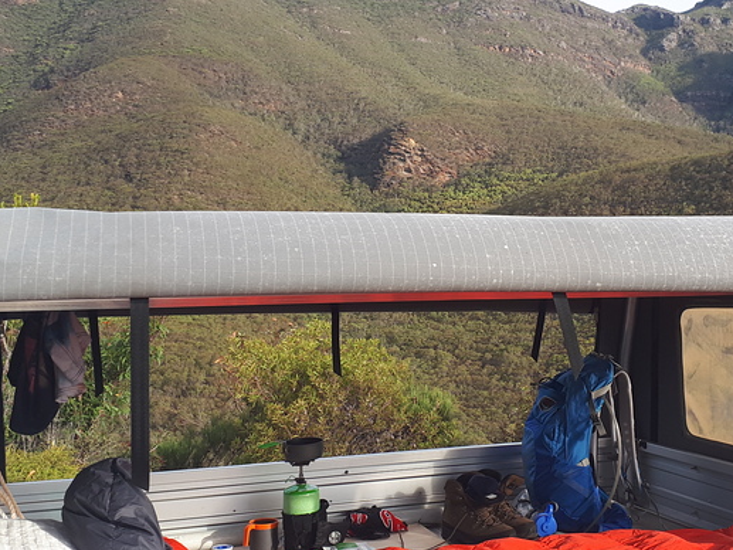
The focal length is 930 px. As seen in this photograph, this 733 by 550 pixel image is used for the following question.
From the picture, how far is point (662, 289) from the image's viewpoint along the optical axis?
230cm

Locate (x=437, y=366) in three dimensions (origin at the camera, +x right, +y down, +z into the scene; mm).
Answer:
(1167, 1491, 15275)

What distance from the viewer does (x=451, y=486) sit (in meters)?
4.25

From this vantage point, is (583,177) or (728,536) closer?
(728,536)

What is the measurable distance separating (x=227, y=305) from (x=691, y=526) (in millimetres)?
2287

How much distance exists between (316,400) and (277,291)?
752 centimetres

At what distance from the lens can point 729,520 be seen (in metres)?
3.83

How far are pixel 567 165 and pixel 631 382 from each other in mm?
27420

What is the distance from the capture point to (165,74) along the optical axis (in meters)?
34.3

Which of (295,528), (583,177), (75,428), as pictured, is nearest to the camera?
(295,528)

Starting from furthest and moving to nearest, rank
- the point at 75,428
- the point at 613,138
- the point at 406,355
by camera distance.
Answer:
the point at 613,138, the point at 406,355, the point at 75,428

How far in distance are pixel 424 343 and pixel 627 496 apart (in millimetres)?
12221

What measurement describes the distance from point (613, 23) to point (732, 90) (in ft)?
39.8

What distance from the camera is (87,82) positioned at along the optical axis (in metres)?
33.9

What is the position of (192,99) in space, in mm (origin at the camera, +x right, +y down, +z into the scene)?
(-6037, -6108, 32882)

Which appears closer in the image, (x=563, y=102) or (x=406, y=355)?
(x=406, y=355)

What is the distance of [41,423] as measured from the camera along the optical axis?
3529 mm

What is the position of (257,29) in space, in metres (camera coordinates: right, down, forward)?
(-4.88, -11.08, 42.15)

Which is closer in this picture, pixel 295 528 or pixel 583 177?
pixel 295 528

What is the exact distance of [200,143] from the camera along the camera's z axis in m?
29.3

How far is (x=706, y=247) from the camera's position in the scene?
2327mm

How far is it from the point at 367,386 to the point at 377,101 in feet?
95.5

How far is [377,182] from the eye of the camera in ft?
104
